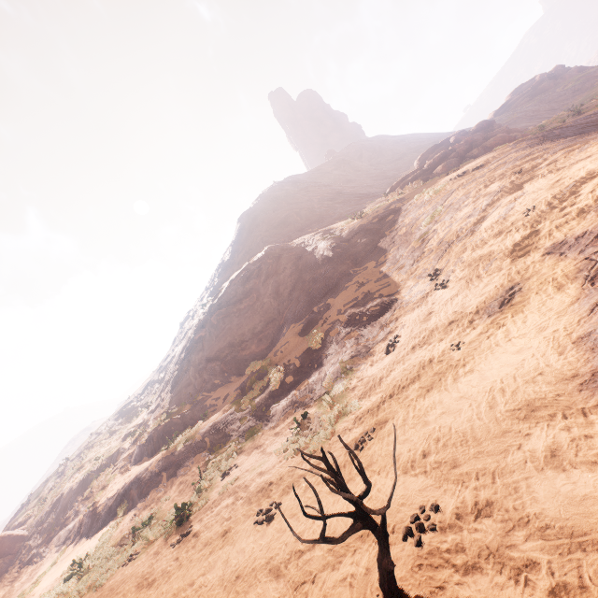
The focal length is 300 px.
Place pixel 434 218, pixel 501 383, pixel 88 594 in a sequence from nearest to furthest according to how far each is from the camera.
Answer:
pixel 501 383 < pixel 88 594 < pixel 434 218

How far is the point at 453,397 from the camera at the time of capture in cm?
602

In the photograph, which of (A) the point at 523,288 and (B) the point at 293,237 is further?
(B) the point at 293,237

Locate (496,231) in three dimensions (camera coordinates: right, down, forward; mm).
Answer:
(6594, -2260, 9977)

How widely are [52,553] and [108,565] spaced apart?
44.3 ft

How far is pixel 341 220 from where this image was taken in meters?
29.0

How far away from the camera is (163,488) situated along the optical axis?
1452 cm

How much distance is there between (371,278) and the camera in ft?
50.5

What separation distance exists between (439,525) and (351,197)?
35119mm

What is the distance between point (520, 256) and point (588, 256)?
74.1 inches

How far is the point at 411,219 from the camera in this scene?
53.0 ft

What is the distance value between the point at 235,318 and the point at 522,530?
22.2 metres

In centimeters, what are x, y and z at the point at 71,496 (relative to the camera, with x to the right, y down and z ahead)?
(-1823, 1583, 2395)

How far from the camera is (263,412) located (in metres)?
13.8

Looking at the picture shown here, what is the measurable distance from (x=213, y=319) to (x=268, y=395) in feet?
42.0

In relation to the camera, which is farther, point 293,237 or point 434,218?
point 293,237

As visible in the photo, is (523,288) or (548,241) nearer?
(523,288)

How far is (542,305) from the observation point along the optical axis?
6180mm

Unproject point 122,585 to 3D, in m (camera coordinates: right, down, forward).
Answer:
(-5.20, 8.46, 8.83)

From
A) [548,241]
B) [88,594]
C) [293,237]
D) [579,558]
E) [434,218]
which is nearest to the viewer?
[579,558]

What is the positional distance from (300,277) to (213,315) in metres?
8.93

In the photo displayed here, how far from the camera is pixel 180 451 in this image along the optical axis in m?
15.8
